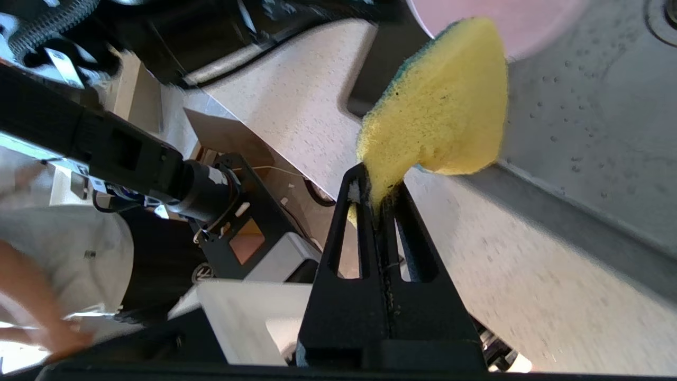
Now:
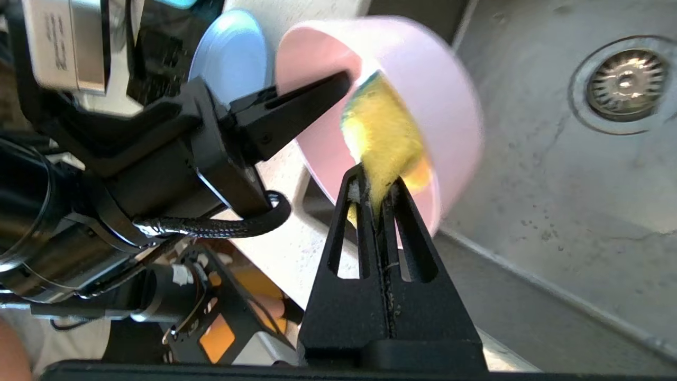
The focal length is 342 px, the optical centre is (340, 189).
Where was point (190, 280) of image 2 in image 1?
[225, 182]
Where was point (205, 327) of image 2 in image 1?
[236, 230]
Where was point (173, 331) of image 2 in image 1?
[205, 230]
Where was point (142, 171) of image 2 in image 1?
out of view
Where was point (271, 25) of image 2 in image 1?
out of view
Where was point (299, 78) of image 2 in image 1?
out of view
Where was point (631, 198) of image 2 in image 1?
out of view
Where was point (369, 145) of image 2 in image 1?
moved
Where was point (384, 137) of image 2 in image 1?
moved
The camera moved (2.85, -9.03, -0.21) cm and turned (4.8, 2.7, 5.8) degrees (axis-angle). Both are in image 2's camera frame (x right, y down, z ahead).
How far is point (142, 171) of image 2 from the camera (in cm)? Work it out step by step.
Same point in image 1: out of view, so can't triangulate
Depth ≈ 17.8 cm
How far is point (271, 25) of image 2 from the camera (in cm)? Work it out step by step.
Same point in image 1: out of view, so can't triangulate
Depth ≈ 46.3 cm
